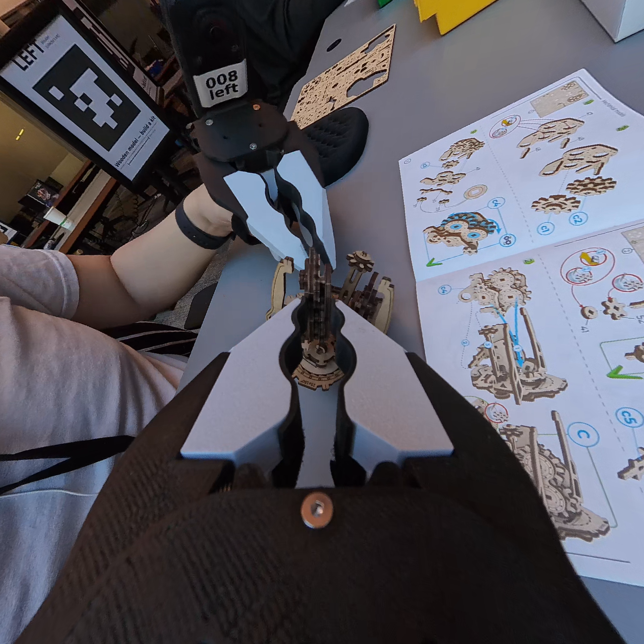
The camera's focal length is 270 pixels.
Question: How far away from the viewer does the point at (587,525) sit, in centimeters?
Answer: around 10.7 centimeters

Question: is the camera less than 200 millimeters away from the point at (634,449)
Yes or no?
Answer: yes

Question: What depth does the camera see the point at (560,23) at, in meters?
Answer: around 0.237 meters

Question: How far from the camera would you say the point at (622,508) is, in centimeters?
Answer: around 10.4 centimeters

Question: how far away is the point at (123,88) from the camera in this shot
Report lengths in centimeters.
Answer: around 69.0 centimeters

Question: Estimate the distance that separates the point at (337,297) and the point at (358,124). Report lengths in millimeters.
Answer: around 263 millimeters

